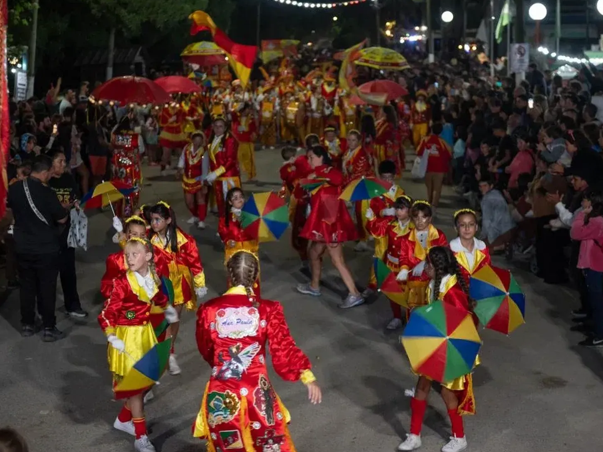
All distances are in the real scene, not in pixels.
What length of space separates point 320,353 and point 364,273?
131 inches

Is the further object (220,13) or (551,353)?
(220,13)

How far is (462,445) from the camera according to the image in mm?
6779

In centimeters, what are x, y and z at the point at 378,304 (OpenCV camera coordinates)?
(87, 89, 1081)

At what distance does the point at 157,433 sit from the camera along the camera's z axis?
23.7ft

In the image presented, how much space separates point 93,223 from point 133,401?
921cm

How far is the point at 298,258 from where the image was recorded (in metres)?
13.2

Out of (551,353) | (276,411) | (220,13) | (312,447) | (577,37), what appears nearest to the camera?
(276,411)

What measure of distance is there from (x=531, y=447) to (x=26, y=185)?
17.1ft

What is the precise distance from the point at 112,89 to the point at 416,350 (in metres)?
9.10

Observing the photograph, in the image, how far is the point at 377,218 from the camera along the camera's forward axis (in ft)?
34.6

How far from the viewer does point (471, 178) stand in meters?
16.8

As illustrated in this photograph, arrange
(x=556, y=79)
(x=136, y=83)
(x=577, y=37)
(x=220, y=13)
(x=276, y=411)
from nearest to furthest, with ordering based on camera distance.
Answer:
(x=276, y=411)
(x=136, y=83)
(x=556, y=79)
(x=577, y=37)
(x=220, y=13)

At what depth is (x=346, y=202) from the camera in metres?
12.0

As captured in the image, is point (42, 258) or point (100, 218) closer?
point (42, 258)

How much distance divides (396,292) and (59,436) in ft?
10.1

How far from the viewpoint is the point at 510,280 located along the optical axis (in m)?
7.10

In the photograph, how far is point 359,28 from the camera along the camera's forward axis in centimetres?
6790

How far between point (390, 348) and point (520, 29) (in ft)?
44.3

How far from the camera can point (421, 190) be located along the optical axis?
18.7m

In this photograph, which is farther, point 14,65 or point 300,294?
point 14,65

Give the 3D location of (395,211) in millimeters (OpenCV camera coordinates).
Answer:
(906, -138, 9225)

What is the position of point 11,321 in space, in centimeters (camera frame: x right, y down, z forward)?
(-311, 103, 1031)
